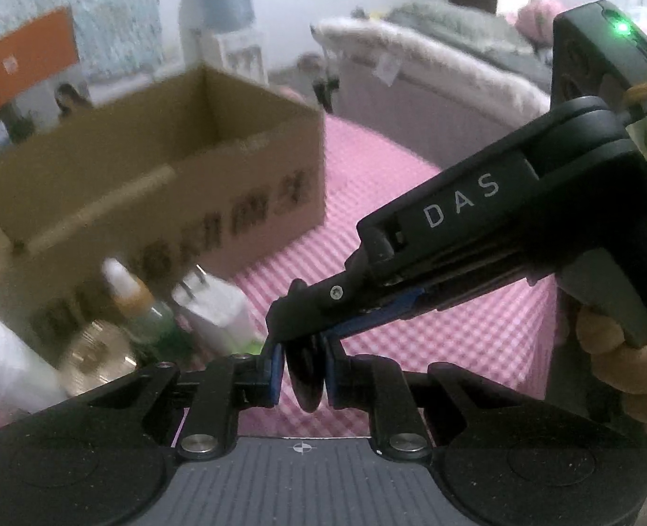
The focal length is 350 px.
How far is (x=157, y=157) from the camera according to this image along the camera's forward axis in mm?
370

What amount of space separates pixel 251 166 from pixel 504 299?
210 mm

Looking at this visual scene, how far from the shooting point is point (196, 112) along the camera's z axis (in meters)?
0.37

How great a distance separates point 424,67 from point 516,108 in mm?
192

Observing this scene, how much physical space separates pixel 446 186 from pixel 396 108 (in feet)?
2.24

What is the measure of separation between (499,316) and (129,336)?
0.827ft

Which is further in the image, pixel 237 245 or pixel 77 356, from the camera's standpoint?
pixel 237 245

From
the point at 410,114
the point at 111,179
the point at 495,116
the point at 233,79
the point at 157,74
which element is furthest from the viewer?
the point at 157,74

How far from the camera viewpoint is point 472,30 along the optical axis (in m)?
0.65

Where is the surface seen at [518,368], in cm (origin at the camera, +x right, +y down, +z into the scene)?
(13.1, 7.0, 20.3)

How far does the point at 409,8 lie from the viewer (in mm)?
716

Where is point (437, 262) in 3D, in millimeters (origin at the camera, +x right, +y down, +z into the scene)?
(30, 0, 89)

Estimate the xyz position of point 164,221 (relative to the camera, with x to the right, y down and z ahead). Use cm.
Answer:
(-9.7, -2.6, 19.9)

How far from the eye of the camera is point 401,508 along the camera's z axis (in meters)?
0.05

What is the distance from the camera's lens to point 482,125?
53.6 cm

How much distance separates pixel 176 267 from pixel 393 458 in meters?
0.21

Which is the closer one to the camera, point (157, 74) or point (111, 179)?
point (111, 179)

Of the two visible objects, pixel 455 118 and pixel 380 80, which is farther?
pixel 380 80

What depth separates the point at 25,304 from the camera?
0.507 ft

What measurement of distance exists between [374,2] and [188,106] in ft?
7.59

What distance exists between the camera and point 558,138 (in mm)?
66

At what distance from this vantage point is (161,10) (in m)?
1.27

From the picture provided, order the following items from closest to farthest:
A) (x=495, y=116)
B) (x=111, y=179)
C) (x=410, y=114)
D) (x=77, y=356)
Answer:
(x=77, y=356) < (x=111, y=179) < (x=495, y=116) < (x=410, y=114)
